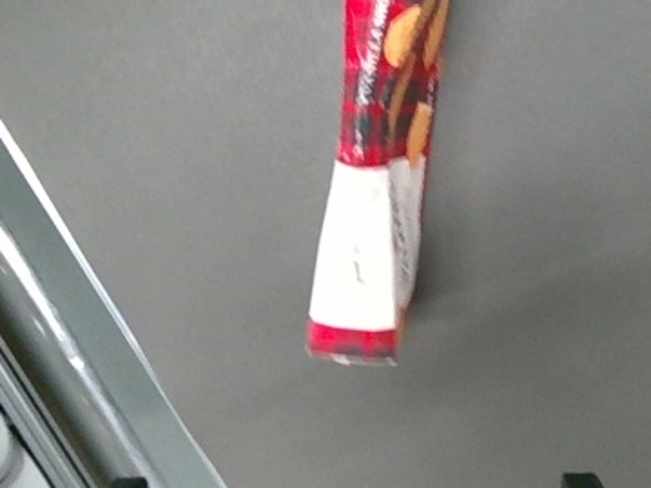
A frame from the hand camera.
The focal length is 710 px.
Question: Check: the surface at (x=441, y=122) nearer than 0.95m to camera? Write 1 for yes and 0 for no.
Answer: 1

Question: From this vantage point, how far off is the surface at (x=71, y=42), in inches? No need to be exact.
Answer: 16in, roughly.

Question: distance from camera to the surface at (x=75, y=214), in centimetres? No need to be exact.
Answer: It's roughly 44cm from the lens.

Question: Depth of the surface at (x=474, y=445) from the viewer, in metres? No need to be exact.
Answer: It's about 0.44m away.

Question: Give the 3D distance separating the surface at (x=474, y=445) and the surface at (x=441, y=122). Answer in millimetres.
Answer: About 203mm.

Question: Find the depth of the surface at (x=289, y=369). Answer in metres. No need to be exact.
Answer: Approximately 0.44m.

